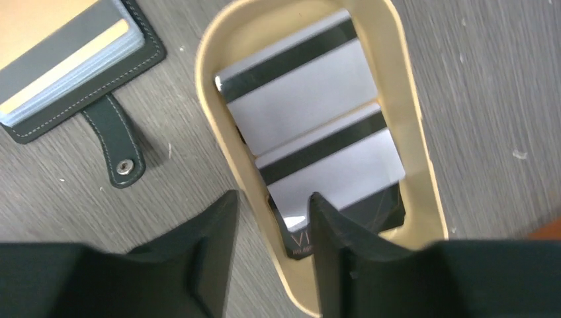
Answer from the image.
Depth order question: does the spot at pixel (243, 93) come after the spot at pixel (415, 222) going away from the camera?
No.

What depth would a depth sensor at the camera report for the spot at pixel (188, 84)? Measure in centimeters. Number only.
17.0

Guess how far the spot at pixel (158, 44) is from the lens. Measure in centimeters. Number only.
16.1

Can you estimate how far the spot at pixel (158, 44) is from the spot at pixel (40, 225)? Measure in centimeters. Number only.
14.1

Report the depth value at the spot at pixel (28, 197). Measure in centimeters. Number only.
17.9

